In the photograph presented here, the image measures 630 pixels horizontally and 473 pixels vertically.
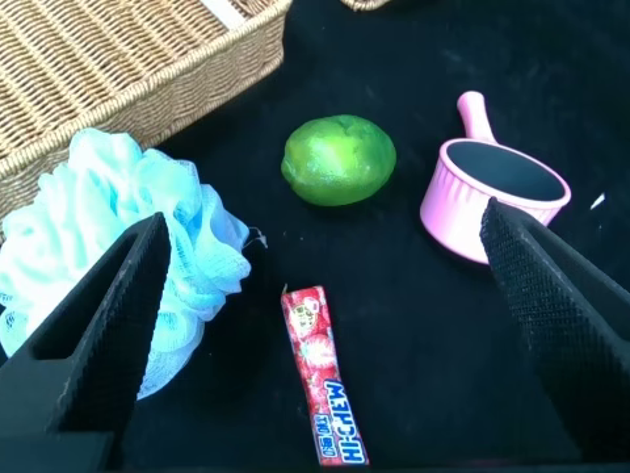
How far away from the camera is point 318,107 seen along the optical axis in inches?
14.12

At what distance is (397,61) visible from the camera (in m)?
0.390

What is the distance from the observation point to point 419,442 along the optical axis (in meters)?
0.281

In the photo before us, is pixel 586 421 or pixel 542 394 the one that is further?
pixel 542 394

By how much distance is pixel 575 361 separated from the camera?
0.087 m

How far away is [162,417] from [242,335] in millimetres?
71

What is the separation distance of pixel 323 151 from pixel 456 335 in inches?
6.36

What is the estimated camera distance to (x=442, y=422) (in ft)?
0.944

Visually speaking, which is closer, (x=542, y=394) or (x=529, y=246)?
(x=529, y=246)

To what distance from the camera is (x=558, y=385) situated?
0.093 m

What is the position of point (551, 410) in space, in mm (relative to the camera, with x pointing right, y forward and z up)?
(164, 302, -121)

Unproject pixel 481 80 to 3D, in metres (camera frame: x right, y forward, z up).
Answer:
(0.153, 0.398, 0.144)

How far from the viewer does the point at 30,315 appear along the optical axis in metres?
0.188

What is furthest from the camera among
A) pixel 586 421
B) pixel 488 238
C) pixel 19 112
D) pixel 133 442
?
pixel 19 112

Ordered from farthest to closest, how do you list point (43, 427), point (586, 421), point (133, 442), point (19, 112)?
point (19, 112) → point (133, 442) → point (586, 421) → point (43, 427)

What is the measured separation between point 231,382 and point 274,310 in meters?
0.056

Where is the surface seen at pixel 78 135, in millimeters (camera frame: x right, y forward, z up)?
(-120, 207, 51)

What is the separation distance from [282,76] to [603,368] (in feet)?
1.105

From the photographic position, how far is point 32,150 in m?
0.237

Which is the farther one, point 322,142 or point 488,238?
point 322,142

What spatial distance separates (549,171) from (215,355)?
263 millimetres

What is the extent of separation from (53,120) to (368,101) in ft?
0.829

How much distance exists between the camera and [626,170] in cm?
39.1
